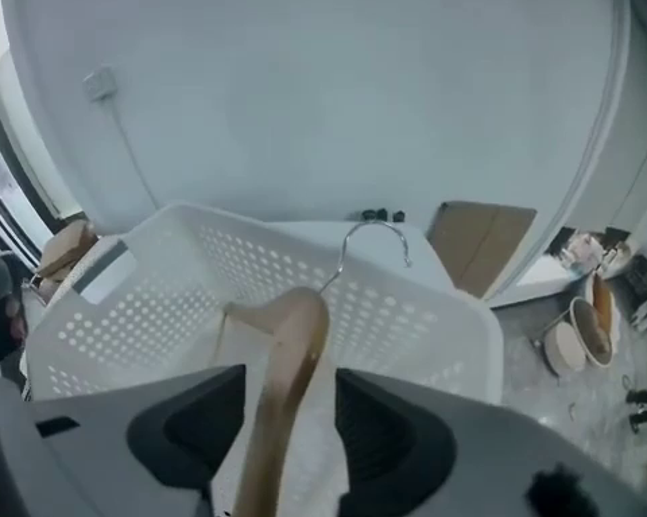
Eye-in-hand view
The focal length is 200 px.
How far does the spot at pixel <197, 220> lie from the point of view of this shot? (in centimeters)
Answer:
around 22 cm
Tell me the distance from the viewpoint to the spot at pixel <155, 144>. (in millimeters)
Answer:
around 450 mm
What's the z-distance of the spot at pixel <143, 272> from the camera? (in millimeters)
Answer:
around 197 mm
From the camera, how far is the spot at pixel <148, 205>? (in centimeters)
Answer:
around 58 cm
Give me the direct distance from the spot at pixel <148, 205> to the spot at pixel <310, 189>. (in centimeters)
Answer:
around 60 cm
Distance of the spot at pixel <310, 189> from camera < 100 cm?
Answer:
yes
